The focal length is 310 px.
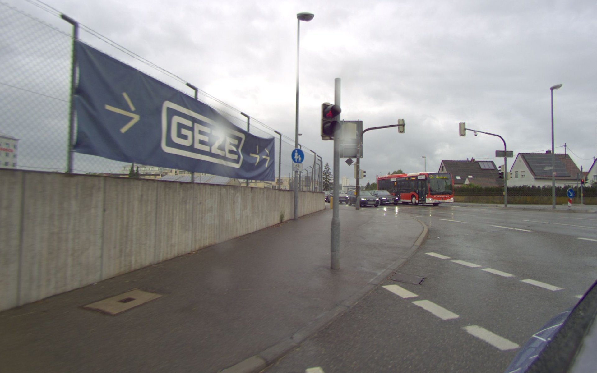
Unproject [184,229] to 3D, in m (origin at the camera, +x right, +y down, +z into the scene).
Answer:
(-2.14, 0.87, 6.00)

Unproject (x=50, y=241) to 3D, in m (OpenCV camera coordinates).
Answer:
(-2.90, 0.66, 3.67)

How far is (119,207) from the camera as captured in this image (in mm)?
4600

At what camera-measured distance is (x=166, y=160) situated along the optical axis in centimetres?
568

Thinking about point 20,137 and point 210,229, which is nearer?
point 20,137

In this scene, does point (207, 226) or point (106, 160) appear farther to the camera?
point (207, 226)

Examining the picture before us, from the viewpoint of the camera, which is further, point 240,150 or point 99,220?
point 240,150

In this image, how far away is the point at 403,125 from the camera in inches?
904

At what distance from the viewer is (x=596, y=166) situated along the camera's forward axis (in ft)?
234

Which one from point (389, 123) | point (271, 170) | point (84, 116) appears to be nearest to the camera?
point (84, 116)

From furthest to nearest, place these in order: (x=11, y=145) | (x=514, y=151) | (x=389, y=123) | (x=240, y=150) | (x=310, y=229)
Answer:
(x=514, y=151) → (x=389, y=123) → (x=310, y=229) → (x=240, y=150) → (x=11, y=145)

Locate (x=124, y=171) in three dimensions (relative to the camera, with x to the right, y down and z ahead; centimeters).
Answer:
(-265, -17, 481)

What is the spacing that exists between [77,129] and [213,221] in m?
3.39

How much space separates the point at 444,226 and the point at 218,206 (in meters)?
8.42

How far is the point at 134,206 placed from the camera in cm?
485

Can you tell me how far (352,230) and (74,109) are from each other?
7.44 m

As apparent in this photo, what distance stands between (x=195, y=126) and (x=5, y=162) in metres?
3.49

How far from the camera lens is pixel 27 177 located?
3.44m

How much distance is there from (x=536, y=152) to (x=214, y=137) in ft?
230

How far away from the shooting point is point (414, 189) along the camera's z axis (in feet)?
98.4

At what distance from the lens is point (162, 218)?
5427 millimetres

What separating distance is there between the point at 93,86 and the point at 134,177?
4.47 ft

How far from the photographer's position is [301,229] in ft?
30.4
